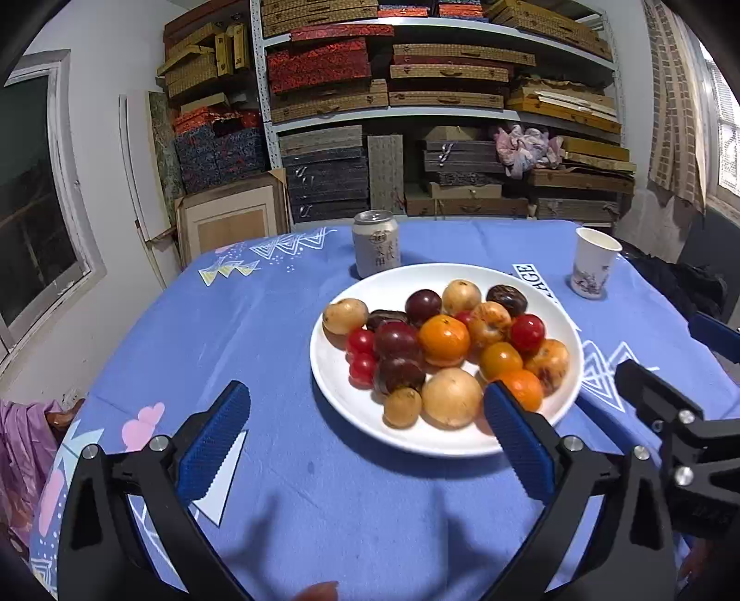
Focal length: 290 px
[INFO] shallower of the white plate at 333,364 and the surface at 448,74: The white plate at 333,364
[INFO] the surface at 386,80 distance from lens: 96.9 centimeters
